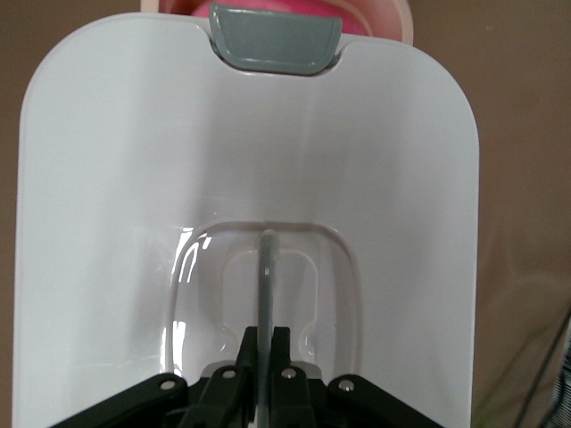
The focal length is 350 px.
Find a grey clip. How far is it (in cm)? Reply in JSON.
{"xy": [254, 40], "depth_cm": 16.3}
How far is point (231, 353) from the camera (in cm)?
18.1
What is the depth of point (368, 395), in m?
0.104
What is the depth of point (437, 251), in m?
0.193
